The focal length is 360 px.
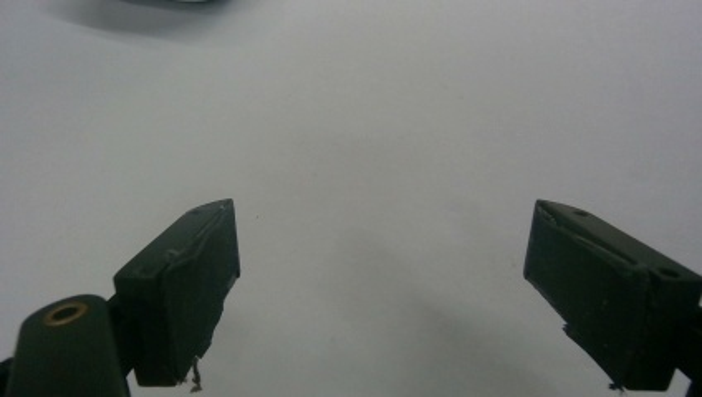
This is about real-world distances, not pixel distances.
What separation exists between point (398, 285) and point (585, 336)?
0.07m

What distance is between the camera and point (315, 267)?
0.481ft

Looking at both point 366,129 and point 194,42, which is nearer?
point 366,129

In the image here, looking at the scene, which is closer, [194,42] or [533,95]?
[533,95]

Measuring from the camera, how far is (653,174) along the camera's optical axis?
0.561 feet

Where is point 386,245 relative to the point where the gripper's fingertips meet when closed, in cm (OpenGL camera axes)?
(0.6, -1.4, -4.0)

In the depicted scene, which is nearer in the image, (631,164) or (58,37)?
(631,164)

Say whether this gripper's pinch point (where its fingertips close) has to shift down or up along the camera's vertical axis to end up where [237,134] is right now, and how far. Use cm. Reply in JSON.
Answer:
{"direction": "up", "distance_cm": 3.9}

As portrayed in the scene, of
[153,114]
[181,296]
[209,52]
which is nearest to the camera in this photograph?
[181,296]

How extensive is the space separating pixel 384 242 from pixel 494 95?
0.366 ft

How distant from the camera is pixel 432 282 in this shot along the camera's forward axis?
144mm

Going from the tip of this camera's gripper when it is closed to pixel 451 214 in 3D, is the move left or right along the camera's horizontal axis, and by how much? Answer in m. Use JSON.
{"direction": "right", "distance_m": 0.036}

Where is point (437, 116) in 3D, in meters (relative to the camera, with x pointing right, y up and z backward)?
(0.046, 0.043, -0.191)

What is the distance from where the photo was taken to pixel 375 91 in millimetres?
201

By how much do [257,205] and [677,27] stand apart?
291mm

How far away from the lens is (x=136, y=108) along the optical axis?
193mm

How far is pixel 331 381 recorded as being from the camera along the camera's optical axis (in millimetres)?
125

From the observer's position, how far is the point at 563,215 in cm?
8.2

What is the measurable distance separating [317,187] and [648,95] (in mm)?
193

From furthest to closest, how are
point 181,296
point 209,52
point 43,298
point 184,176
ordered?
point 209,52, point 184,176, point 43,298, point 181,296

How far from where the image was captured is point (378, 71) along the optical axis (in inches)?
8.29

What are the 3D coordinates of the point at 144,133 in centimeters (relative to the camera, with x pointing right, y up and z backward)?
(-10.5, 3.3, -18.4)

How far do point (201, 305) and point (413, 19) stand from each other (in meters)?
0.23

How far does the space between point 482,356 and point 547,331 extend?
2.7 centimetres

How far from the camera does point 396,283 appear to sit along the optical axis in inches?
5.65

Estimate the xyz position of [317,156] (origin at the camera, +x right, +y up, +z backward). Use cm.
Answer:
(-1.6, 2.1, -17.7)

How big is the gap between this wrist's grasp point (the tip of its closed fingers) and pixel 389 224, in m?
0.05
